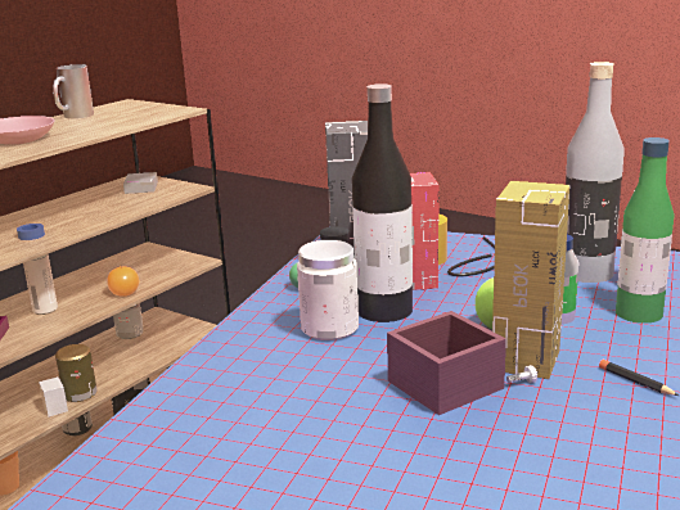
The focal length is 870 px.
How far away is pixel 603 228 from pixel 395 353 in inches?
16.25

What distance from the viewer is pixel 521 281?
0.95 m

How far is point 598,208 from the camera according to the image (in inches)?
46.97

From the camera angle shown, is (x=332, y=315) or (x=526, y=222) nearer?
(x=526, y=222)

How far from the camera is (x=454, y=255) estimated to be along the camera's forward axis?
135.7cm

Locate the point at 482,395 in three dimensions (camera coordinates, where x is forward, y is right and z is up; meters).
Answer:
(0.951, 0.157, -0.154)

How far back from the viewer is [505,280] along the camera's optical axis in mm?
960

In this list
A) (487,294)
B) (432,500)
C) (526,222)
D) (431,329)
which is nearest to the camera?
(432,500)

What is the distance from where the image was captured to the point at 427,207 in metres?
1.19

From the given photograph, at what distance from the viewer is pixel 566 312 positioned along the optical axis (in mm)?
1108

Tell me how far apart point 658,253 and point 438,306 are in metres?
0.29

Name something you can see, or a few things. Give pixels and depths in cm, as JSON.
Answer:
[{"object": "bottle", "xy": [645, 239], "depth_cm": 106.7}, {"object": "jar", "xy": [328, 289], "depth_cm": 106.7}]

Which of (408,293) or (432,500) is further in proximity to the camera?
(408,293)

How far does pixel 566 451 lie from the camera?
85.0cm

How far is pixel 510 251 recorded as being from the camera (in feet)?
3.10

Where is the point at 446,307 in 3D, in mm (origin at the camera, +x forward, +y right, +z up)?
(1176, 144, -71)

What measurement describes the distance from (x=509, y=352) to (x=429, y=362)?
12.5cm

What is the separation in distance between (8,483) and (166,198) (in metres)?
0.72
